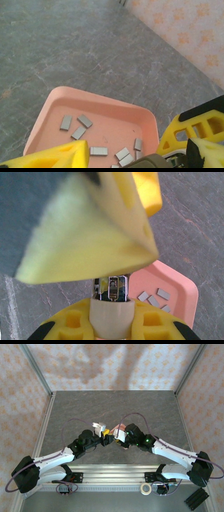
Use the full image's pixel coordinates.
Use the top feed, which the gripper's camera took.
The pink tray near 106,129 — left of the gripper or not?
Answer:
Yep.
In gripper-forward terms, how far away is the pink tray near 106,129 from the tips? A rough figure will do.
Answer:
172 mm.
